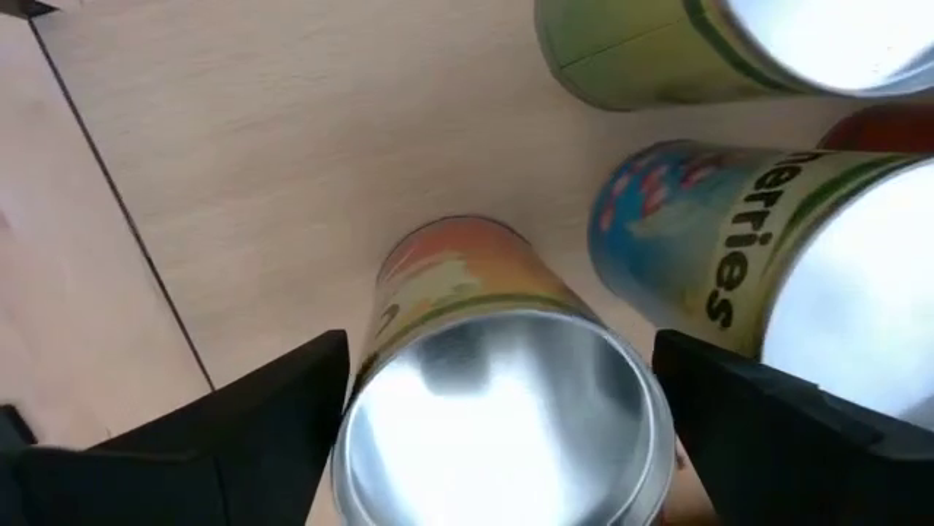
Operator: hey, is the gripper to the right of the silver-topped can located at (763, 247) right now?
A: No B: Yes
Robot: A
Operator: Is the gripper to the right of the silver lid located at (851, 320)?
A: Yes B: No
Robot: B
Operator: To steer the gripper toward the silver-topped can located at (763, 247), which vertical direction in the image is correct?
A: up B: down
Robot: A
